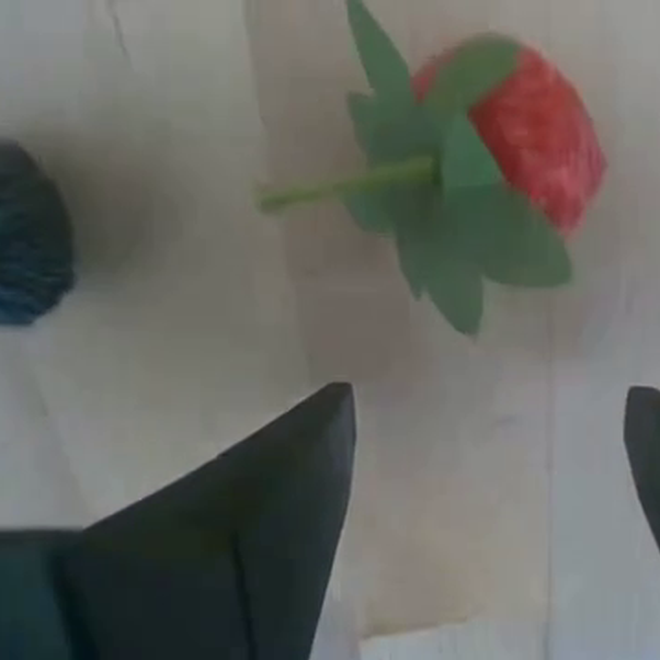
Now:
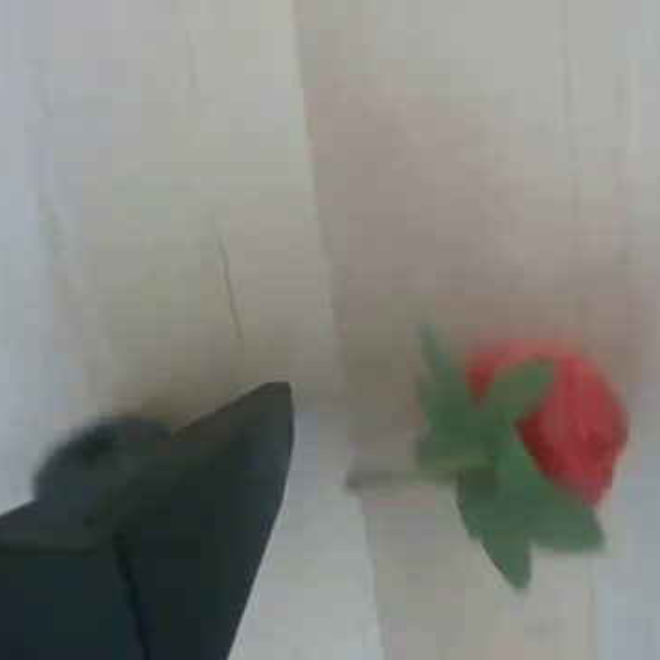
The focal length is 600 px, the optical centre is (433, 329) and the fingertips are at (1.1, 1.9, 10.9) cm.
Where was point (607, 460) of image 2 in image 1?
[579, 179]
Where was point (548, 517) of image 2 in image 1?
[507, 238]
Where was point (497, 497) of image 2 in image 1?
[444, 218]
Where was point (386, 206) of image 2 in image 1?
out of view
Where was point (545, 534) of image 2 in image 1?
[501, 266]
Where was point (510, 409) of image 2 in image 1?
[462, 96]
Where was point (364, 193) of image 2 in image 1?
out of view
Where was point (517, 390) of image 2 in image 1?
[472, 77]
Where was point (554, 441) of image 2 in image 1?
[516, 140]
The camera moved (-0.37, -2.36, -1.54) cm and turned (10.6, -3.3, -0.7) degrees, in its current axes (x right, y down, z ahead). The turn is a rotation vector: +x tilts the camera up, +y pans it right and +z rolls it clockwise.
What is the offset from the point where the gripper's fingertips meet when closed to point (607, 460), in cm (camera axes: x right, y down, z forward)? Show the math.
Same point in image 1: (579, 179)
Lens distortion: small
Corrected for the turn = (579, 179) rotated by (-10.6, 3.3, 0.7) degrees = (613, 294)
Shift in y = 294 - 460 = -166 px
Pixels from centre = 294 - 329 = -35 px
Depth = (focal length * move down - pixels from centre * move ahead) / shift = (600 * (-2.36) - (-35) * (-1.54)) / (-166) = (-1416 - 53.9) / (-166) = -1469.9 / (-166) = 8.9 cm
Right of the camera = (x - centre x) * depth / focal length = (607 - 433) * 8.9 / 600 = 2.6 cm
Down from the camera = (y - centre y) * depth / focal length = (460 - 329) * 8.9 / 600 = 1.9 cm
Offset = (right, down, depth) - fingertips = (2.6, 1.9, 8.9) - (1.1, 1.9, 10.9) = (1.5, 0.0, -2.0) cm
Is that point where the fingertips would close? yes
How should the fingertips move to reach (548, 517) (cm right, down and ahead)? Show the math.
Same point in image 1: (507, 238)
Lens distortion: small
Corrected for the turn = (507, 238) rotated by (-10.6, 3.3, 0.7) degrees = (542, 351)
Shift in y = 351 - 517 = -166 px
Pixels from centre = 351 - 329 = 22 px
Depth = (focal length * move down - pixels from centre * move ahead) / shift = (600 * (-2.36) - 22 * (-1.54)) / (-166) = (-1416 - (-33.88)) / (-166) = -1382.12 / (-166) = 8.3 cm
Right of the camera = (x - centre x) * depth / focal length = (548 - 433) * 8.3 / 600 = 1.6 cm
Down from the camera = (y - centre y) * depth / focal length = (517 - 329) * 8.3 / 600 = 2.6 cm
Offset = (right, down, depth) - fingertips = (1.6, 2.6, 8.3) - (1.1, 1.9, 10.9) = (0.5, 0.7, -2.6) cm
Is that point where the fingertips would close? maybe
